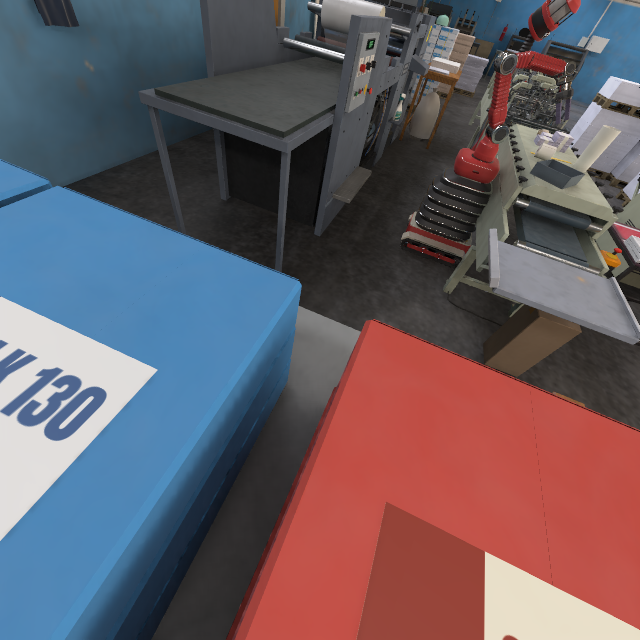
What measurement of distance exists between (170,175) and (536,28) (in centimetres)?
249.9

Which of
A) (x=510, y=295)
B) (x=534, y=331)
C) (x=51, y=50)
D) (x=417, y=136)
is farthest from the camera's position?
(x=417, y=136)

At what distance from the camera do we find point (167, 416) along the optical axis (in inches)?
5.05

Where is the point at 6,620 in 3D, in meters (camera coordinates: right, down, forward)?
(-0.094, 0.090, 0.084)

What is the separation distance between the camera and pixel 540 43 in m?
12.00

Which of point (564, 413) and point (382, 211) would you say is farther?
point (382, 211)

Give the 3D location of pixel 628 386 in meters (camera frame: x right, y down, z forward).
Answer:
(2.253, 0.486, 2.068)

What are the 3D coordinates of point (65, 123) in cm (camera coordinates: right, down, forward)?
(-209.0, -161.4, 232.5)

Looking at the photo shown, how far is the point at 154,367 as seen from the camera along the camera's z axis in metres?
0.14

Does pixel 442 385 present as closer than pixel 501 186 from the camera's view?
Yes

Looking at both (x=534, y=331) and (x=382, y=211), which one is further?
(x=382, y=211)

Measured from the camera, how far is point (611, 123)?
4837 mm

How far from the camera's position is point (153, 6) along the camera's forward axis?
2.59 meters

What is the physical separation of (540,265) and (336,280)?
4.272ft

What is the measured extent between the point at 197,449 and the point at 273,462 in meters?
0.15

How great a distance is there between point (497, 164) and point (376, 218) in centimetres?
114.4

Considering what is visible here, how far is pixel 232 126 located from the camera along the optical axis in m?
1.51

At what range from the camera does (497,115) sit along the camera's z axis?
6.418ft

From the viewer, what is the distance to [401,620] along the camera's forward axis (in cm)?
9.8

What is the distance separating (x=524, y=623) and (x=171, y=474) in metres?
0.14

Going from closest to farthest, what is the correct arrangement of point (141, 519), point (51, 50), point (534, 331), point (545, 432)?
point (141, 519) < point (545, 432) < point (534, 331) < point (51, 50)

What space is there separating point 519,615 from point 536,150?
302.1 cm

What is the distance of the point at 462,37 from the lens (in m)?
6.98
